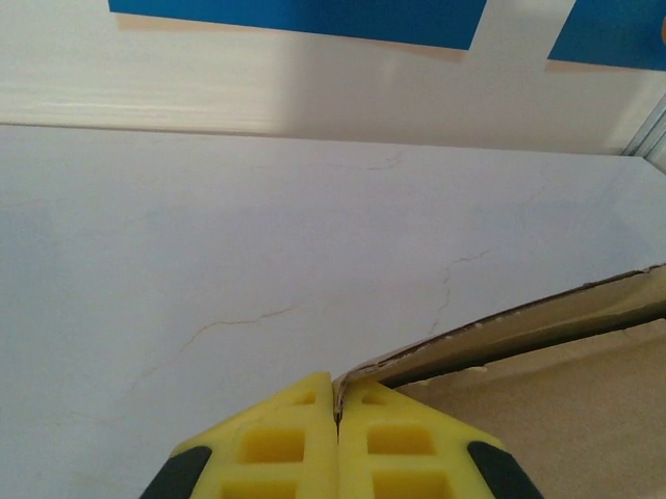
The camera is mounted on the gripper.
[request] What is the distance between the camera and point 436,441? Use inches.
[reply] 2.6 inches
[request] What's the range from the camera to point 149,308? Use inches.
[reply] 12.4 inches
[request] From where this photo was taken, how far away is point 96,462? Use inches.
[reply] 9.2 inches
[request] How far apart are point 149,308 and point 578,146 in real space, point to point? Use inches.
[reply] 27.6 inches
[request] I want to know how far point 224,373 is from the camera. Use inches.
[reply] 11.2 inches
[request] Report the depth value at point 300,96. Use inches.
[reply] 20.3 inches
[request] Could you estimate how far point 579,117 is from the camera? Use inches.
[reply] 25.3 inches
